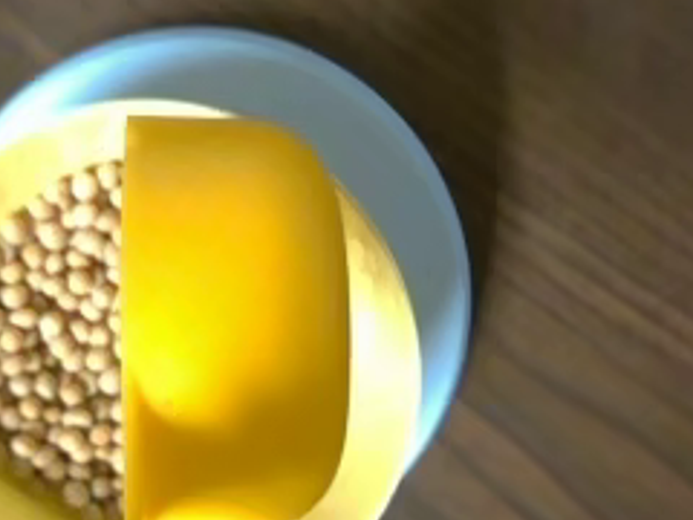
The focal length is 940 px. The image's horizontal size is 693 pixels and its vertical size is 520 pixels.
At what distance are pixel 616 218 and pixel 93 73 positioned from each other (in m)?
0.15

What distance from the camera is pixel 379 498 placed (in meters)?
0.21

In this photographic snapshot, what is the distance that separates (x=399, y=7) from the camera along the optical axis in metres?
0.28

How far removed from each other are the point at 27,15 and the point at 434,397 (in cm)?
16.0

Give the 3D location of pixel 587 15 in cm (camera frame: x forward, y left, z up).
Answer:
(29.1, -6.5, 6.8)

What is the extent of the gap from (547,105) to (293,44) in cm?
7.9

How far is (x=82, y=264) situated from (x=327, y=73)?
0.08 metres

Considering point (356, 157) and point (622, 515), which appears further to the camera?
point (622, 515)

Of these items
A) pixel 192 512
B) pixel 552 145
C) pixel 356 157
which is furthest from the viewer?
pixel 552 145

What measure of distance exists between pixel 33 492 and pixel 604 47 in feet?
0.66

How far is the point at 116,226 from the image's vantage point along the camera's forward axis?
0.23 m

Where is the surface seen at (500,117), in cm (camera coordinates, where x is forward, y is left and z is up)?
(29.0, -4.2, 4.1)

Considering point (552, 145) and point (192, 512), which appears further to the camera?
point (552, 145)

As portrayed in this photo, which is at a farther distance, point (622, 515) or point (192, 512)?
point (622, 515)

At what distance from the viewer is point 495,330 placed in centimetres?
29.4

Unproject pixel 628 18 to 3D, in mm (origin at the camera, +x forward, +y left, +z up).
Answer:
(292, -76, 67)

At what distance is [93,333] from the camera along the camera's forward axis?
0.23 meters

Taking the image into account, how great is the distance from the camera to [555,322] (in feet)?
0.97

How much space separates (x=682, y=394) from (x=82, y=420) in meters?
0.18

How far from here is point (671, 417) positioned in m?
0.30

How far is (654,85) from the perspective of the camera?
295mm

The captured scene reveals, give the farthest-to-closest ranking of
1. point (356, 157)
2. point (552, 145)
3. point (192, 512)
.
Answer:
point (552, 145), point (356, 157), point (192, 512)

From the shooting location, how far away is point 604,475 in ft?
0.99
